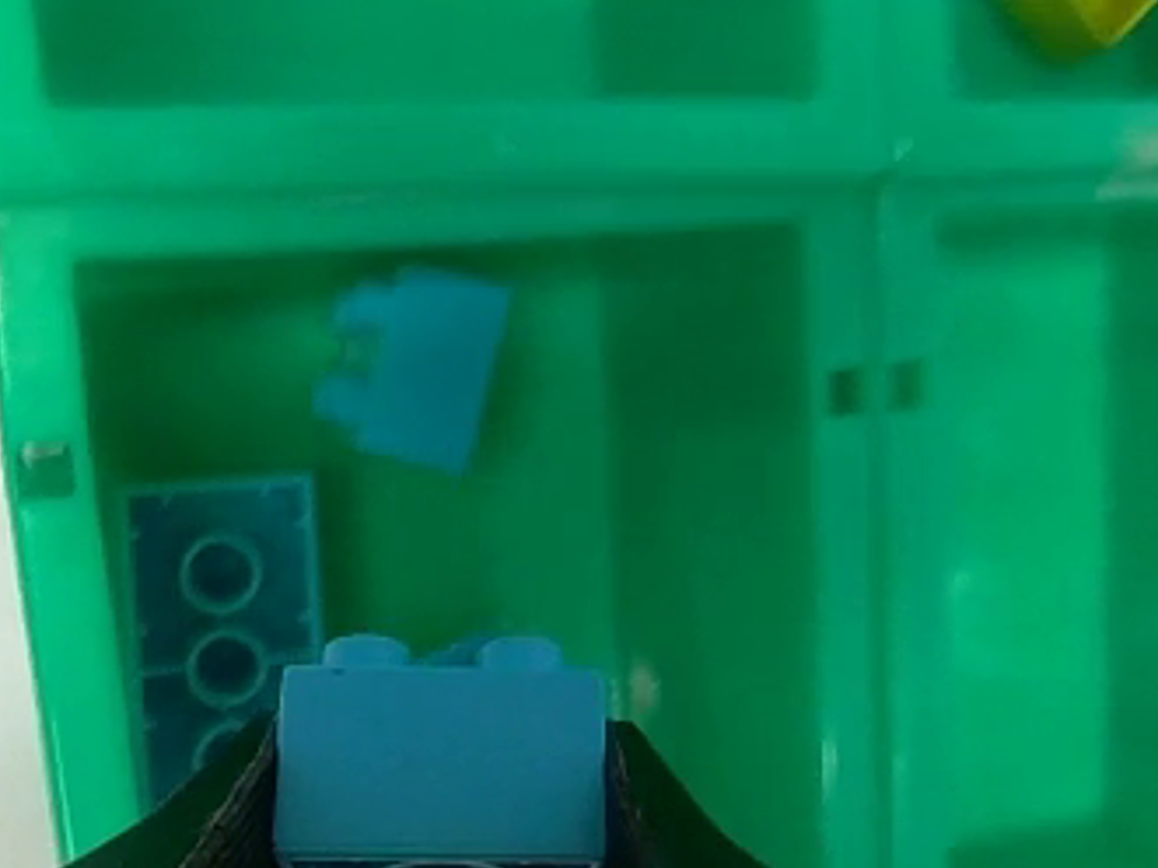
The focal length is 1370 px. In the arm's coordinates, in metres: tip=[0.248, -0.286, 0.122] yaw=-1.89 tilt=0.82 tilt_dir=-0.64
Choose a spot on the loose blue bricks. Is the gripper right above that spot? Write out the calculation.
Loose blue bricks: at (222, 579)
Spot straight below the gripper: (447, 738)
Gap right in the image ≈ -0.013 m
Gap up in the image ≈ 0.007 m
Image right, in the arm's axes = (cos(yaw), sin(yaw)) = (cos(-1.89), sin(-1.89)) = (-0.314, -0.949)
Image up, in the arm's axes = (-sin(yaw), cos(yaw)) = (0.949, -0.314)
Move = gap right × image right + gap up × image up = -0.013 × (-0.314, -0.949) + 0.007 × (0.949, -0.314) = (0.011, 0.010) m
New position = tip + move = (0.248, -0.286) + (0.011, 0.010) = (0.259, -0.276) m
Length of the move = √(0.011² + 0.010²) = 0.015 m
Lined up (within 0.02 m)? 0.015 < 0.02, so yes
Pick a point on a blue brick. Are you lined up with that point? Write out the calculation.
Blue brick: at (439, 771)
Spot straight below the gripper: (447, 738)
Gap right in the image ≈ -0.007 m
Gap up in the image ≈ 0.001 m
Image right, in the arm's axes = (cos(yaw), sin(yaw)) = (cos(-1.89), sin(-1.89)) = (-0.314, -0.949)
Image up, in the arm's axes = (-sin(yaw), cos(yaw)) = (0.949, -0.314)
Move = gap right × image right + gap up × image up = -0.007 × (-0.314, -0.949) + 0.001 × (0.949, -0.314) = (0.003, 0.006) m
New position = tip + move = (0.248, -0.286) + (0.003, 0.006) = (0.251, -0.280) m
Length of the move = √(0.003² + 0.006²) = 0.007 m
Lined up (within 0.02 m)? 0.007 < 0.02, so yes
